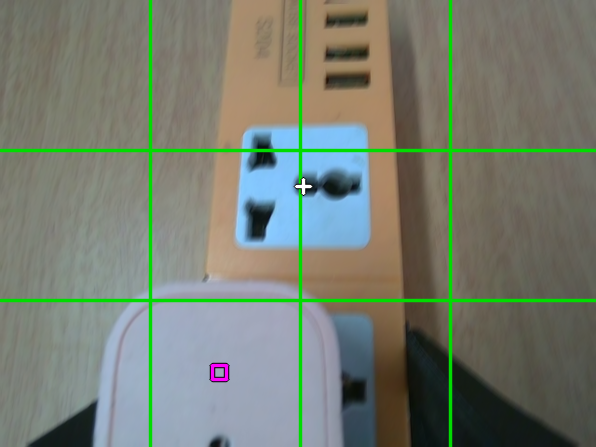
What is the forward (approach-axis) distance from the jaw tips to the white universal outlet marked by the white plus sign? 2.0 centimeters
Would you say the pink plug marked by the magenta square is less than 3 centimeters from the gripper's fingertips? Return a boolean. false
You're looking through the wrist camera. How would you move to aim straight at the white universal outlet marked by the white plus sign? right 0.1 centimeters, up 3.8 centimeters
